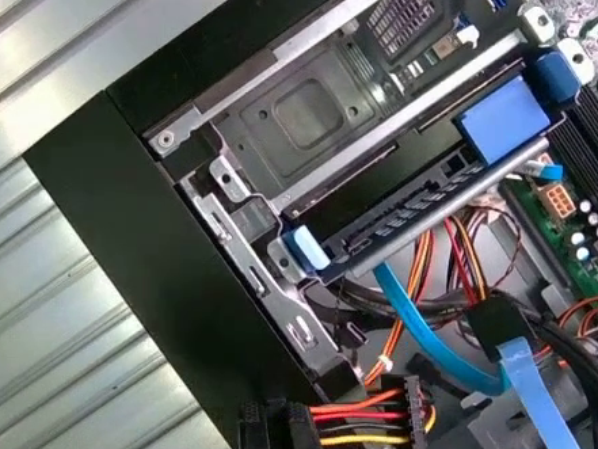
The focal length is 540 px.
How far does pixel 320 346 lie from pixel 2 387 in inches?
10.67

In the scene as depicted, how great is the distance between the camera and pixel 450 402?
35.8 centimetres

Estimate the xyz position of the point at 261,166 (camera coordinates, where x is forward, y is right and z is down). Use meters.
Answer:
(0.343, -0.025, -0.037)

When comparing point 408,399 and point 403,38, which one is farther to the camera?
point 403,38

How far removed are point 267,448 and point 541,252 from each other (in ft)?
0.941

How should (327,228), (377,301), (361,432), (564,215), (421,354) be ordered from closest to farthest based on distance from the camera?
(361,432)
(327,228)
(377,301)
(564,215)
(421,354)

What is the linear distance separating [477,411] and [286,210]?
0.194 meters

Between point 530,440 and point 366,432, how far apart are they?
239 mm

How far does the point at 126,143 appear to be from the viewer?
17.1 cm

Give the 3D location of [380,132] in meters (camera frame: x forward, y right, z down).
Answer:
(0.196, 0.029, -0.033)

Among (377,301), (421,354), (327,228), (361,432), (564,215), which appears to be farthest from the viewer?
(421,354)

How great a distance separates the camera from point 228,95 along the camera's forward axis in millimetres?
178

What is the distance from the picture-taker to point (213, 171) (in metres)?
0.188

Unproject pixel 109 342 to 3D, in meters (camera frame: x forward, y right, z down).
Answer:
(0.349, -0.127, 0.079)

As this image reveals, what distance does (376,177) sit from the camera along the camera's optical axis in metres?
0.199

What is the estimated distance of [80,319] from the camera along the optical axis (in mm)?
347

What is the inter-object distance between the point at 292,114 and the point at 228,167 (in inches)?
6.47

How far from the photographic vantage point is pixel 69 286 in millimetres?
345

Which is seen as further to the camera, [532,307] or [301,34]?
[532,307]

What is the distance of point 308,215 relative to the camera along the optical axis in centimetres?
19.8

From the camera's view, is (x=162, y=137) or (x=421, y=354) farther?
(x=421, y=354)

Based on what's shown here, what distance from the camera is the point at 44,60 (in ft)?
1.095

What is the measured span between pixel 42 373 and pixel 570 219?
0.356m
